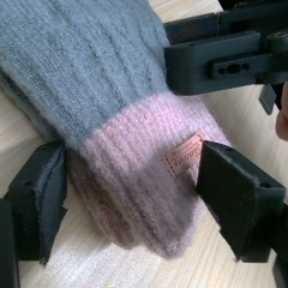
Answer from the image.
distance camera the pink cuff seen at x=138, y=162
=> About 10.7 cm.
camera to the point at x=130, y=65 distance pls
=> About 11.8 cm.
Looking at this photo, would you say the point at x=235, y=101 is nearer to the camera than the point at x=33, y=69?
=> No.
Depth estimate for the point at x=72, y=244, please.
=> About 10.2 cm.
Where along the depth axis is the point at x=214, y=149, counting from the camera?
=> About 9.6 cm.
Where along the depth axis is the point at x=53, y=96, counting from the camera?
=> About 9.6 cm.
